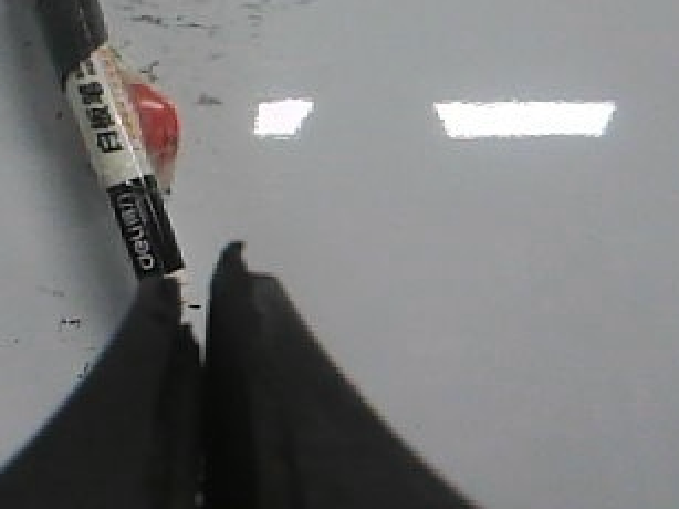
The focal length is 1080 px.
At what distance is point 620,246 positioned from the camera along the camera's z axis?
1.137 ft

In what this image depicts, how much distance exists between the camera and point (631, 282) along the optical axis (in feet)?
1.139

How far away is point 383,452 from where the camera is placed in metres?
0.085

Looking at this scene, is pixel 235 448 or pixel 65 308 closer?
pixel 235 448

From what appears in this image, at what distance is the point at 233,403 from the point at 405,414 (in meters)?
0.241

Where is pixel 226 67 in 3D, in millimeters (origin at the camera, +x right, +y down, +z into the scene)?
(-34, -57, 328)

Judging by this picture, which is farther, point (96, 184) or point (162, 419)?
point (96, 184)

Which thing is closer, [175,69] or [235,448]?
[235,448]

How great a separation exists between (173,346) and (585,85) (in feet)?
0.860

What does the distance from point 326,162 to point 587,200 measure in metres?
0.081

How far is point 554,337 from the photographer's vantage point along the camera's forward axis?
34.5 centimetres

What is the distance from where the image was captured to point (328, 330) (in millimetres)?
336

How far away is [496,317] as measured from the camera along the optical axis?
34.2 centimetres

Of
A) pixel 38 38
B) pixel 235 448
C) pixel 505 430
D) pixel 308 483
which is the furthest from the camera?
pixel 505 430

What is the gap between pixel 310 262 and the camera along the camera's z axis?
334 millimetres

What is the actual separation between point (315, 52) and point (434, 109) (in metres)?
0.041

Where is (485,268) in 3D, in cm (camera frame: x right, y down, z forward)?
(4.4, 0.4, 34.1)

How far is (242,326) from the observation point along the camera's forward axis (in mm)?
109

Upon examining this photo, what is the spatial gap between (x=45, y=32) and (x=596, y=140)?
0.171 m

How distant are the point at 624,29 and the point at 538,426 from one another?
0.124 m

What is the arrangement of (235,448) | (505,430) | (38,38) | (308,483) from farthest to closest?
(505,430), (38,38), (235,448), (308,483)

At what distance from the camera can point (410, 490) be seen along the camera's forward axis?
80 millimetres

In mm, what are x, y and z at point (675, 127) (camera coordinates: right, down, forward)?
(103, -40, 348)
